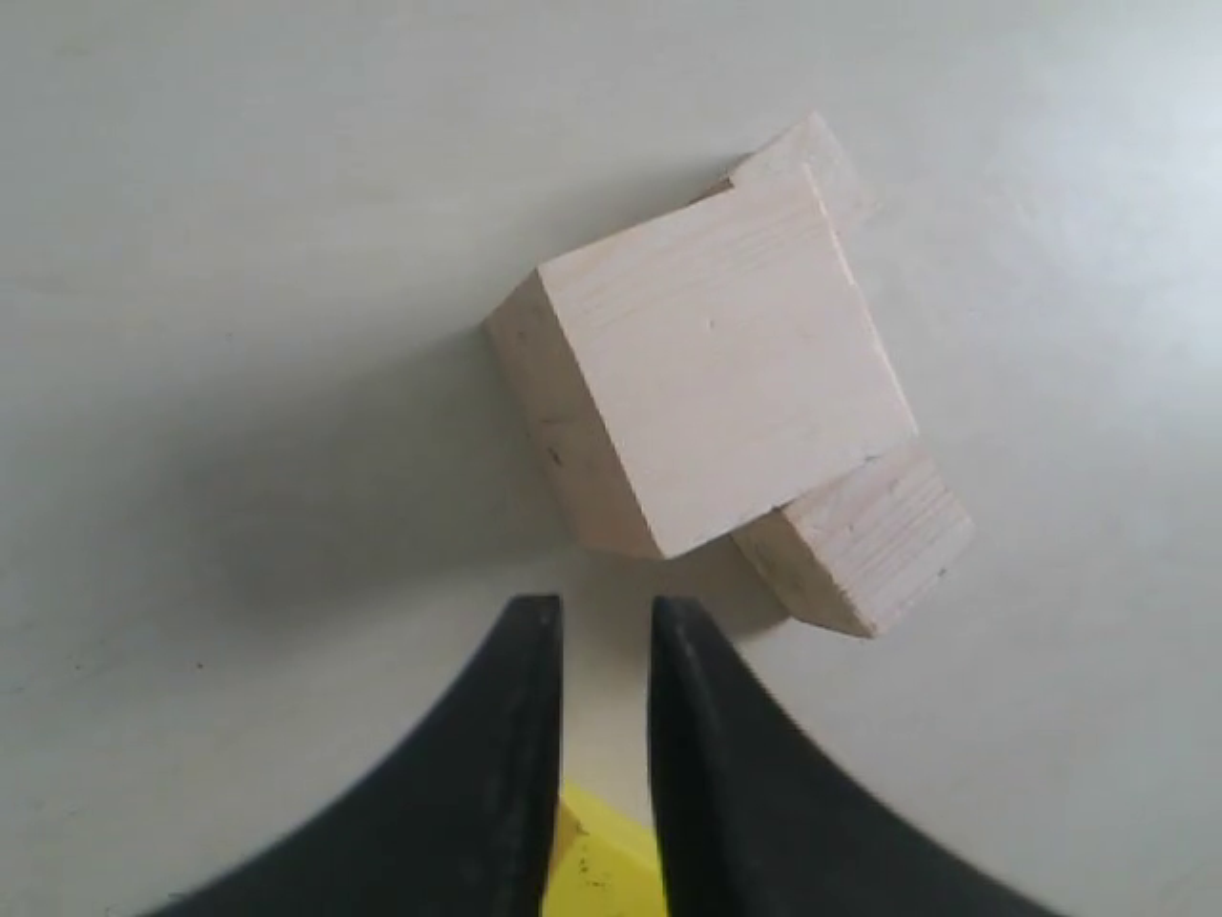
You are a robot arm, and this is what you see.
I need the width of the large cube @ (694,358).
101 millimetres
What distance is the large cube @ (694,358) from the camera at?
231 millimetres
